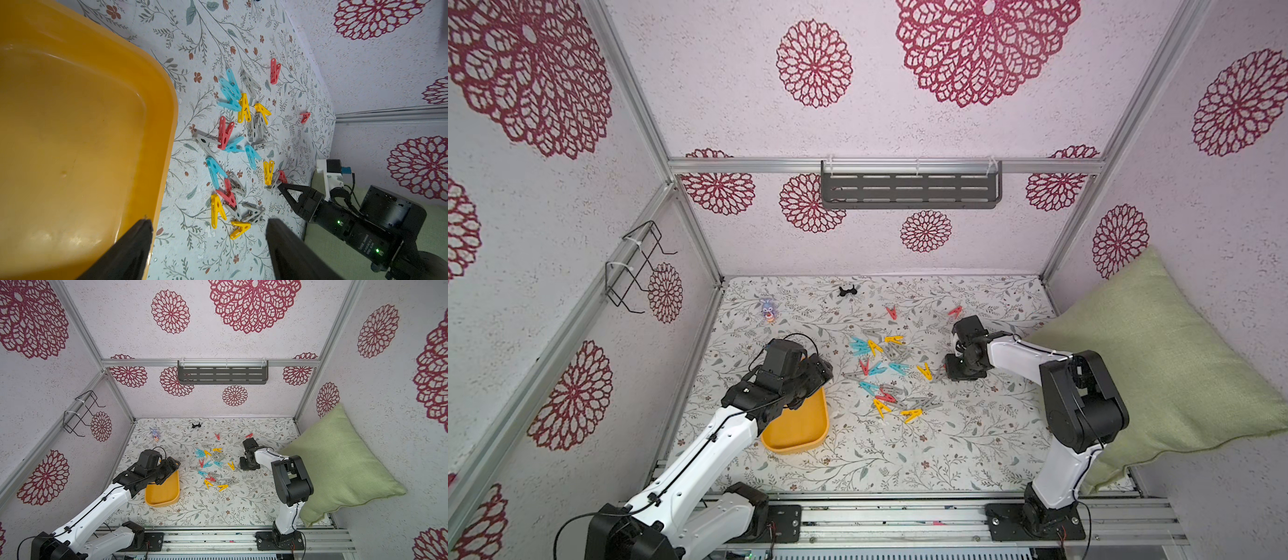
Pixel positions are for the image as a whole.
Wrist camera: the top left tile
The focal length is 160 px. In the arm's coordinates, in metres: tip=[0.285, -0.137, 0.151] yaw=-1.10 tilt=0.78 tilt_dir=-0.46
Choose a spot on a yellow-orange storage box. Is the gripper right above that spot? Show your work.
Yellow-orange storage box: at (72, 121)
Spot straight below the gripper: (162, 189)
Error right in the picture ~ -0.071 m
Error up in the picture ~ 0.066 m
Picture right, in the arm's axes = (cos(yaw), sin(yaw)) = (cos(-1.10), sin(-1.10)) = (0.454, -0.891)
Picture up, in the arm's axes = (-sin(yaw), cos(yaw)) = (0.891, 0.454)
Move = error right * picture right + error up * picture up = -0.071 * (0.454, -0.891) + 0.066 * (0.891, 0.454) = (0.027, 0.093) m
New position = tip + move = (0.285, -0.137) + (0.027, 0.093) = (0.312, -0.044) m
Distance to move = sqrt(0.027**2 + 0.093**2) = 0.097 m
Lined up (within 0.02 m)? 0.097 >= 0.02, so no
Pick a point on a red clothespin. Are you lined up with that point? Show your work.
Red clothespin: at (282, 176)
Spot straight below the gripper: (162, 189)
Error right in the picture ~ 0.370 m
Error up in the picture ~ -0.062 m, after correcting for the viewing angle (in raw pixels, the point is above the landing spot)
Picture right, in the arm's axes = (cos(yaw), sin(yaw)) = (cos(-1.10), sin(-1.10)) = (0.454, -0.891)
Picture up, in the arm's axes = (-sin(yaw), cos(yaw)) = (0.891, 0.454)
Move = error right * picture right + error up * picture up = 0.370 * (0.454, -0.891) + (-0.062) * (0.891, 0.454) = (0.113, -0.358) m
New position = tip + move = (0.285, -0.137) + (0.113, -0.358) = (0.398, -0.495) m
Distance to move = sqrt(0.113**2 + (-0.358)**2) = 0.375 m
Lined up (within 0.02 m)? 0.375 >= 0.02, so no
